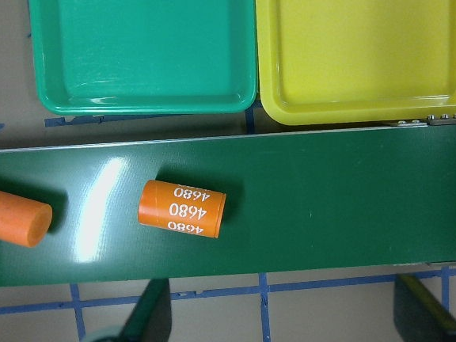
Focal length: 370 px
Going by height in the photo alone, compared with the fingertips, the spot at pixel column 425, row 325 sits lower.
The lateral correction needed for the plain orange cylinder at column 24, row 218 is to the left.
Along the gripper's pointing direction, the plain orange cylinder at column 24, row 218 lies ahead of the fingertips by 0.207m.
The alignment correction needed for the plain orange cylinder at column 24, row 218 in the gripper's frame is 0.242m left and 0.033m down.
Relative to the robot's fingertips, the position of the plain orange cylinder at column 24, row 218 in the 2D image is higher.
